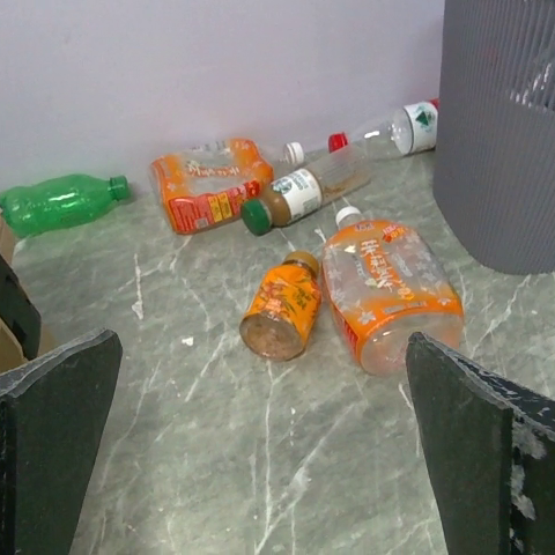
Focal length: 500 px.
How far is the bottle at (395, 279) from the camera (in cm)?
48.2
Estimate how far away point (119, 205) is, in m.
0.679
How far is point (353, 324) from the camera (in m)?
0.434
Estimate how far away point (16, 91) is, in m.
0.571
